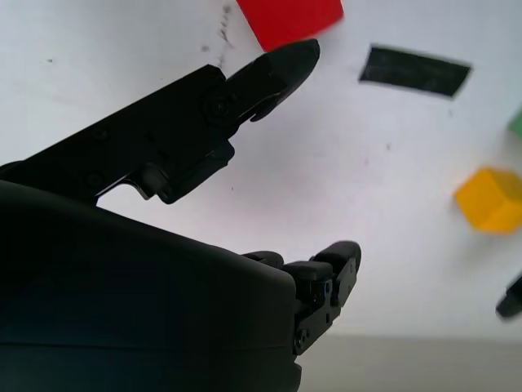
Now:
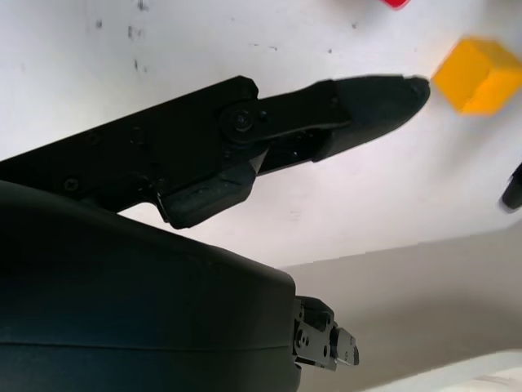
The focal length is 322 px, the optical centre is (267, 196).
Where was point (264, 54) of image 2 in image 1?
[310, 157]
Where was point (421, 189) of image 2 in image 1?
[440, 286]
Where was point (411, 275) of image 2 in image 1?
[425, 373]
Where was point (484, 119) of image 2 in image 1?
[505, 233]
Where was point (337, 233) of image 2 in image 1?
[352, 313]
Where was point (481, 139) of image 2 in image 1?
[503, 249]
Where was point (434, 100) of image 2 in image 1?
[453, 212]
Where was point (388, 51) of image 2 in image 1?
[415, 167]
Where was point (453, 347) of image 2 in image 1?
out of view
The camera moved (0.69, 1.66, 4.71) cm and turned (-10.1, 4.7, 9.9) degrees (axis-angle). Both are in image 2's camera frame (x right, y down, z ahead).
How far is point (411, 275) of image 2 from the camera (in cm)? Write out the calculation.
In image 1: (425, 373)
Lens distortion: small
Without the rotation = (425, 373) rotated by (10.1, -4.7, -9.9) degrees = (405, 277)
Shift in x = 405 - 411 = -6 px, too small to triangulate
Depth ≈ 76.4 cm
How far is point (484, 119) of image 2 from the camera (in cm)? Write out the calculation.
In image 1: (505, 233)
Lens distortion: small
Without the rotation = (505, 233) rotated by (10.1, -4.7, -9.9) degrees = (466, 139)
Shift in y = 139 - 119 = 20 px
Pixels from centre = 139 - 196 = -57 px
Depth = (focal length · move down - pixels from centre · move ahead) / shift = (322 · 1.66 - (-57) · 4.71) / 20 = (534.52 - (-268.47)) / 20 = 802.99 / 20 = 40.1 cm
